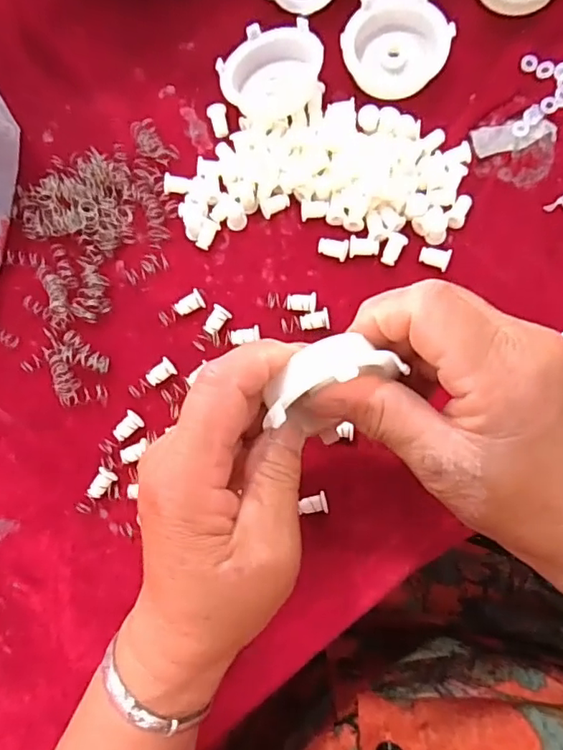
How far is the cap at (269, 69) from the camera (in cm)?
31.7
